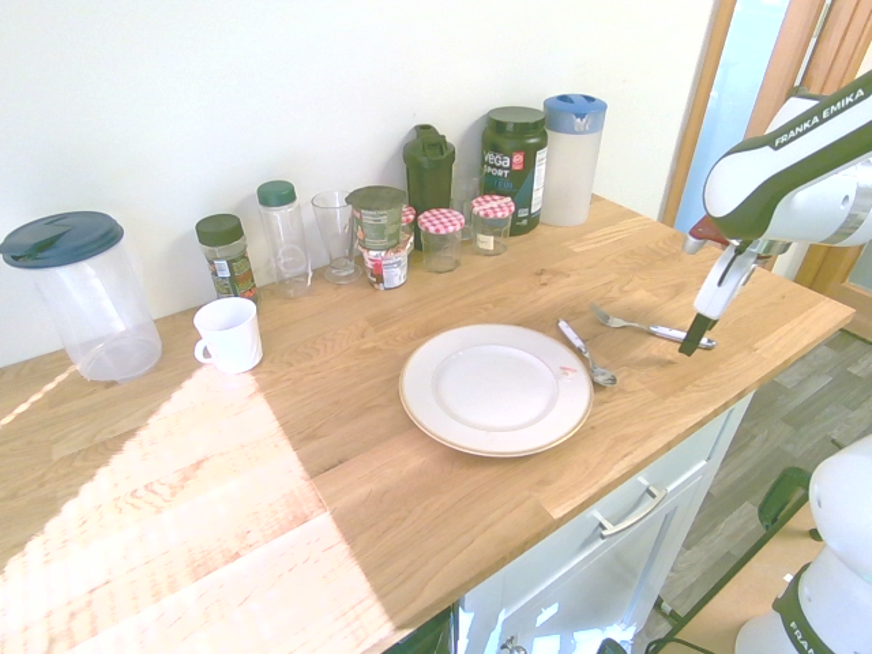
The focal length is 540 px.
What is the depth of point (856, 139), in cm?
41.8
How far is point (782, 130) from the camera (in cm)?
48.7
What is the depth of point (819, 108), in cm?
45.1
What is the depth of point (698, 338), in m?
0.739
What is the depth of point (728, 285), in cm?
63.9
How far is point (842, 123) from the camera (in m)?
0.429
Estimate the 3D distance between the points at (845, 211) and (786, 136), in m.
0.107
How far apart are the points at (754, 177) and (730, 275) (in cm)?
15.7
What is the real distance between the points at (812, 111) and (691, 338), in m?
0.353
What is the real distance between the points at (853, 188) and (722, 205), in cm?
11.2
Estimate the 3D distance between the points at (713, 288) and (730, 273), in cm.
2.6
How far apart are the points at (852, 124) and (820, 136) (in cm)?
2.6
